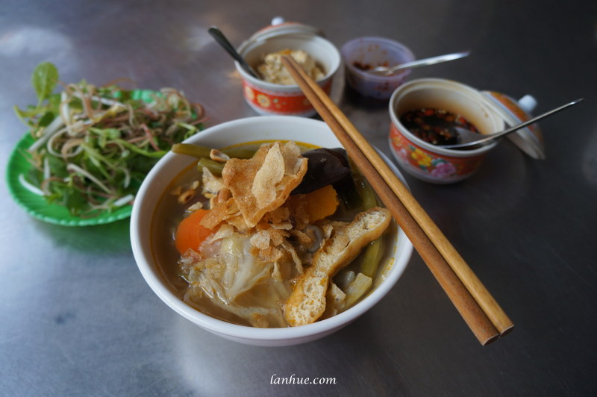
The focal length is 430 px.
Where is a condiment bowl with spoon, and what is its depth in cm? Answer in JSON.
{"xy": [445, 122], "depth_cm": 35.4}
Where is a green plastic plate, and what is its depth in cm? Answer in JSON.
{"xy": [42, 204], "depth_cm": 33.1}
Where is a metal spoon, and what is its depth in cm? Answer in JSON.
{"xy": [486, 139], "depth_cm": 31.6}
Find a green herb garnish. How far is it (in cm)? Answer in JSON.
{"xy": [98, 139], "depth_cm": 34.7}
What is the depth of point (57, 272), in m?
0.303
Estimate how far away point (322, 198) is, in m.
0.242
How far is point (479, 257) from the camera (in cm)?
30.9
